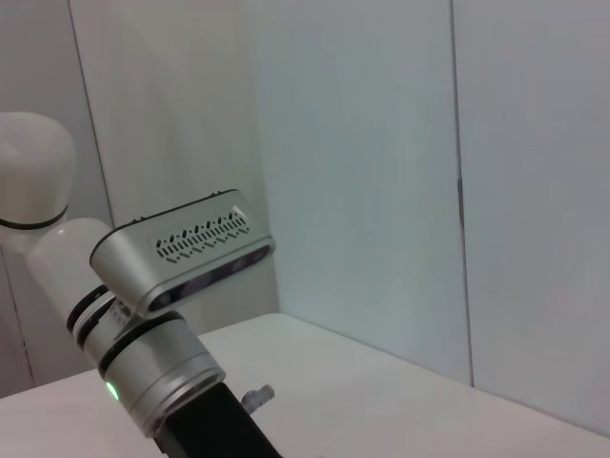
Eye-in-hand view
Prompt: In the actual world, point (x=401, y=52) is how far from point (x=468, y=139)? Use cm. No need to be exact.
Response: 13 centimeters

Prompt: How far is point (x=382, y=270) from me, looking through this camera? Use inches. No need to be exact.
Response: 28 inches

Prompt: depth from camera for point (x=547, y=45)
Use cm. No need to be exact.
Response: 48 centimeters

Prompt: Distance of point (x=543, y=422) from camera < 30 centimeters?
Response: no

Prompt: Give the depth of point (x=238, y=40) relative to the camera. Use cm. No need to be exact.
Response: 118 centimeters

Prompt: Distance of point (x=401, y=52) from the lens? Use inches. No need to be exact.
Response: 24 inches

